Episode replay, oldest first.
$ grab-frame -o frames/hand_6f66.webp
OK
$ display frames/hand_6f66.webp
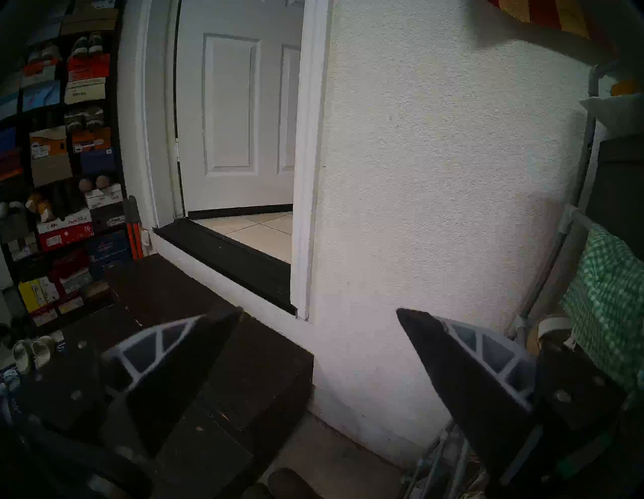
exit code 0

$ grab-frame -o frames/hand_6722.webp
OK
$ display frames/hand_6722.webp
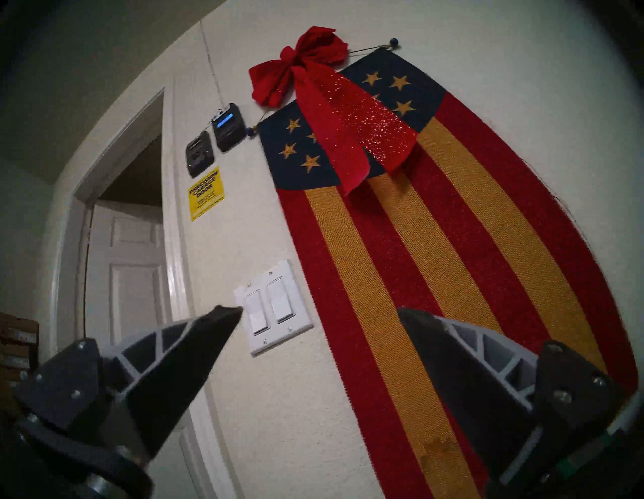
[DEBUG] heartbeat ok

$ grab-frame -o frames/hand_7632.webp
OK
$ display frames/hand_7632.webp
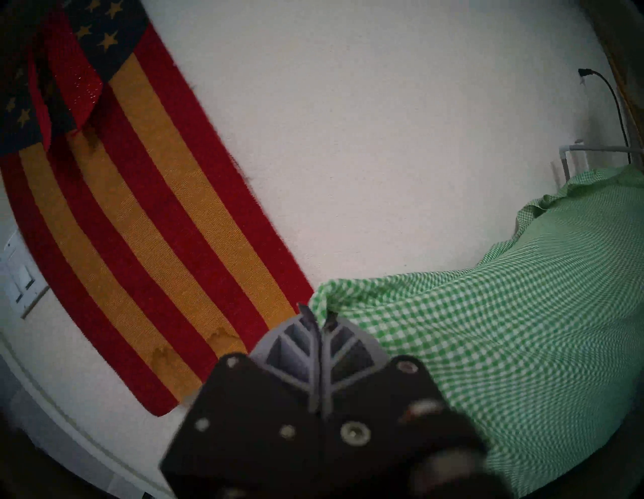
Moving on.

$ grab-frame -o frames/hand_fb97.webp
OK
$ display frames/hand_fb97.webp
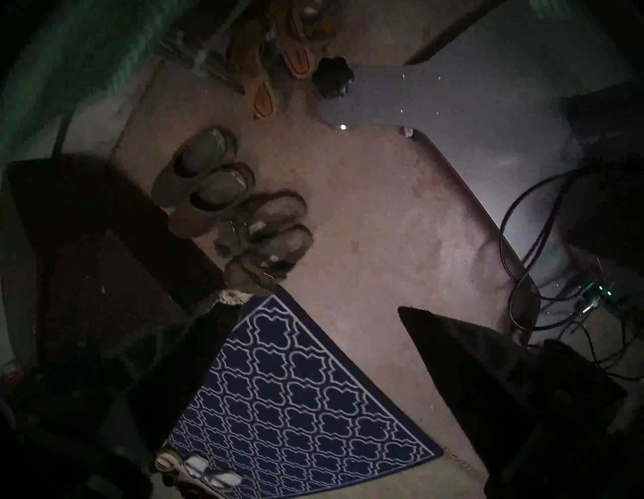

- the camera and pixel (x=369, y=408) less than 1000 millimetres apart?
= Yep
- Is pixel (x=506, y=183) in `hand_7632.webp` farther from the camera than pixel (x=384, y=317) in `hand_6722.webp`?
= Yep
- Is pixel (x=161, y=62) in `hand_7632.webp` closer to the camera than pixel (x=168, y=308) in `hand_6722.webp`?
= Yep
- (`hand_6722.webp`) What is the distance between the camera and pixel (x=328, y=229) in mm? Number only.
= 377
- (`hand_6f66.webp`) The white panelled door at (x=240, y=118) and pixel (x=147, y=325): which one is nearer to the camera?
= pixel (x=147, y=325)
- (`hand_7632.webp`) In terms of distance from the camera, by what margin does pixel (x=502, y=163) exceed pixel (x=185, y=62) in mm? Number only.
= 178
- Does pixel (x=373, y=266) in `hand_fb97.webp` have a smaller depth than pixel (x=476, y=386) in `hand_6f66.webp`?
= Nope
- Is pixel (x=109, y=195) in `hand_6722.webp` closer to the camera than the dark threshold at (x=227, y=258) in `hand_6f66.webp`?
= Nope
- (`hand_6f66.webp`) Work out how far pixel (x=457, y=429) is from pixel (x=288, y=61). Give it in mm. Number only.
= 1477
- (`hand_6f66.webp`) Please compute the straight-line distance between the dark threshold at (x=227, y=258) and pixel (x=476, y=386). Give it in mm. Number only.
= 876
